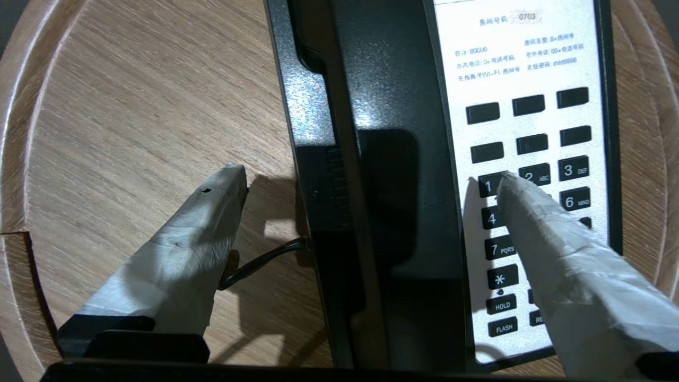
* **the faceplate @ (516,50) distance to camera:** 15 centimeters
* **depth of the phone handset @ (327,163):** 14 centimeters
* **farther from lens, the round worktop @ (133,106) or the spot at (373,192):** the round worktop @ (133,106)
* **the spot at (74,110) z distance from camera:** 18 centimeters
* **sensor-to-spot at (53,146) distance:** 18 centimeters
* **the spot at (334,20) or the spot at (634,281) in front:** the spot at (634,281)
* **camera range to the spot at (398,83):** 13 centimeters
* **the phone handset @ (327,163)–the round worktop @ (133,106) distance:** 12 centimeters
